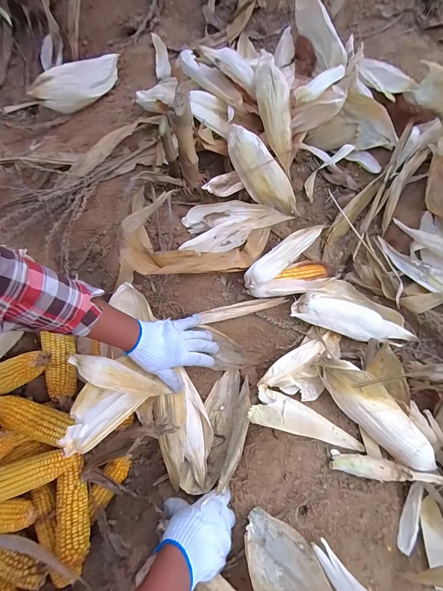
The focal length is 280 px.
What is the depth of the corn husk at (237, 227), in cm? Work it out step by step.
Edges: (188, 231), (292, 216)
Physical size ≈ 22.5 cm
Apparent size = sqrt((292 - 188)^2 + (231 - 216)^2) = 105 px
Depth = focal length * physical size / apparent size = 280 * 22.5 / 105 = 60.0 cm
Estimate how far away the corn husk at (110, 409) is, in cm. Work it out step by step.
Edges: (58, 444), (170, 391)
Physical size ≈ 19.2 cm
Apparent size = sqrt((170 - 58)^2 + (444 - 391)^2) = 124 px
Depth = focal length * physical size / apparent size = 280 * 19.2 / 124 = 43.4 cm
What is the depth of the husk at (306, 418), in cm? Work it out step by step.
Edges: (258, 398), (364, 448)
Physical size ≈ 21.2 cm
Apparent size = sqrt((364 - 258)^2 + (448 - 398)^2) = 117 px
Depth = focal length * physical size / apparent size = 280 * 21.2 / 117 = 50.7 cm
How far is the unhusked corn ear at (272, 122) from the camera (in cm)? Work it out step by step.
Edges: (273, 57), (285, 172)
Physical size ≈ 24.7 cm
Apparent size = sqrt((285 - 273)^2 + (172 - 57)^2) = 116 px
Depth = focal length * physical size / apparent size = 280 * 24.7 / 116 = 59.6 cm
